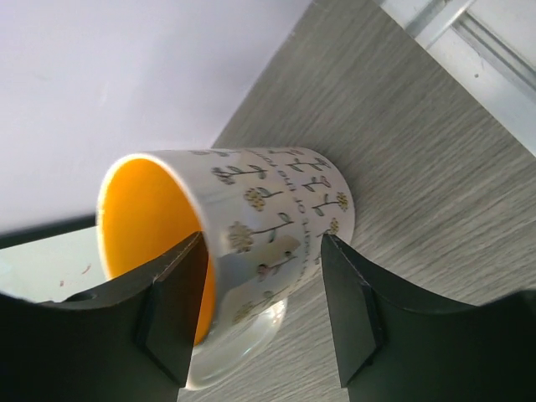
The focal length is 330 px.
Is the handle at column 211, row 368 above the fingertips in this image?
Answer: No
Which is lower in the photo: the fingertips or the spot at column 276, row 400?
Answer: The spot at column 276, row 400
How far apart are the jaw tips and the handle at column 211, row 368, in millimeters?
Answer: Approximately 83 millimeters
